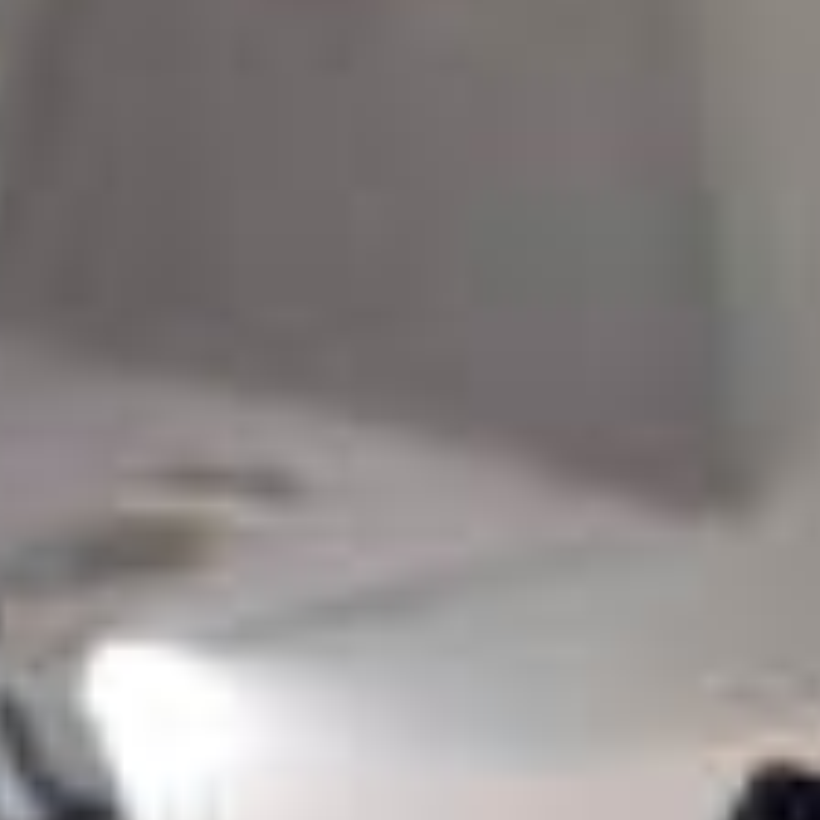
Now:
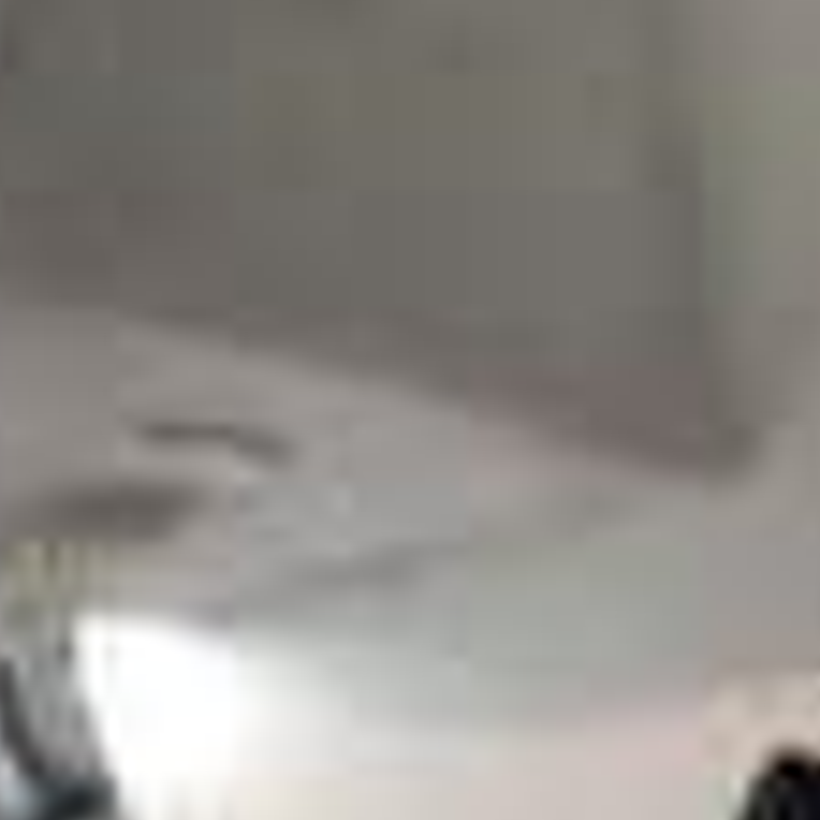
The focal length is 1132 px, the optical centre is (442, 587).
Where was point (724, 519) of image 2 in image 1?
[725, 553]
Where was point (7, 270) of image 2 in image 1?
[31, 318]
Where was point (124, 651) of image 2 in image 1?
[130, 675]
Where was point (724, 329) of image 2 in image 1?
[727, 359]
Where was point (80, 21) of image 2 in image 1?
[101, 69]
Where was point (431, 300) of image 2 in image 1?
[442, 337]
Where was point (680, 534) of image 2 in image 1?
[684, 560]
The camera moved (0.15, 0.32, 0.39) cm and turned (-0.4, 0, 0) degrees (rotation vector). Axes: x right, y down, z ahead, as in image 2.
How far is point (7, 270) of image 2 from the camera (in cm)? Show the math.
Match in image 1: (31, 318)
Lens distortion: too large to triangulate
Depth ≈ 11.0 cm
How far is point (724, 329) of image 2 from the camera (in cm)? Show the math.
Match in image 1: (727, 359)
Lens distortion: too large to triangulate
Depth ≈ 20.3 cm
